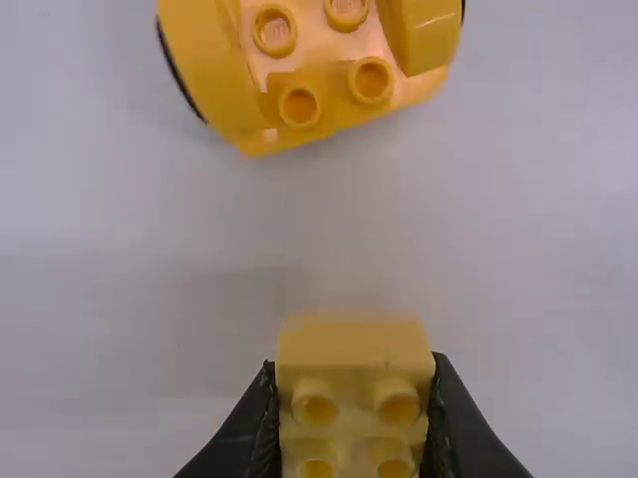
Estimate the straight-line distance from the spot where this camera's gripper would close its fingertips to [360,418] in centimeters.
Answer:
1.8

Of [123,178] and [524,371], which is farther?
[524,371]

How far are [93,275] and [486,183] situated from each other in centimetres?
12.2

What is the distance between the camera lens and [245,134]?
0.09 meters

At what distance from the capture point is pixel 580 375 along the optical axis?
0.14m

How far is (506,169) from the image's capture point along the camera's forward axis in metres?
0.11

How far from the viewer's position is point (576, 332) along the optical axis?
12.9 cm

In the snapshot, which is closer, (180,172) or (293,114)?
(293,114)

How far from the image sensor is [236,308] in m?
0.12

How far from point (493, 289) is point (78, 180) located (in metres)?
0.13

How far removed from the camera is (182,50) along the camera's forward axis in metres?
0.07

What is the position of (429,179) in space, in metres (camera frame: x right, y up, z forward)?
(0.029, 0.018, 0.112)

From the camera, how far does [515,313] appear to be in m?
0.13

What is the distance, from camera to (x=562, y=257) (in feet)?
0.40

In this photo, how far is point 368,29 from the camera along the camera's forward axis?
3.14 inches

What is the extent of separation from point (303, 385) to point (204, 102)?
0.196 feet

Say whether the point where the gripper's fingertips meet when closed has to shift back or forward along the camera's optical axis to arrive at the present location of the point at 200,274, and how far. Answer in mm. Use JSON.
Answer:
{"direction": "forward", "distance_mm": 25}

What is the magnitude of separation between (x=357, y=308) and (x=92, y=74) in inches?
3.94

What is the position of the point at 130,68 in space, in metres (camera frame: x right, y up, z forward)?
(-0.052, 0.046, 0.102)

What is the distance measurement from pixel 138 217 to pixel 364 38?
8.0 centimetres

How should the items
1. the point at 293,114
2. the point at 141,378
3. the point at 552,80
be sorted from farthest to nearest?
the point at 141,378
the point at 552,80
the point at 293,114

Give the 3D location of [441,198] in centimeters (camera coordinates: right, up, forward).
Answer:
(3.3, 1.3, 11.4)

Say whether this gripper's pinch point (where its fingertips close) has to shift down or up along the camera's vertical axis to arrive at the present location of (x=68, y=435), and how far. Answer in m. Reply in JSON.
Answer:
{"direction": "down", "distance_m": 0.035}

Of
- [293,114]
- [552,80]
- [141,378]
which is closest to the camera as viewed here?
[293,114]

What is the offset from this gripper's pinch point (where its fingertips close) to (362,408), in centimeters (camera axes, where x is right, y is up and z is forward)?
(0.6, 0.1, -1.7)

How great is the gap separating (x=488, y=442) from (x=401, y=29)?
0.07m
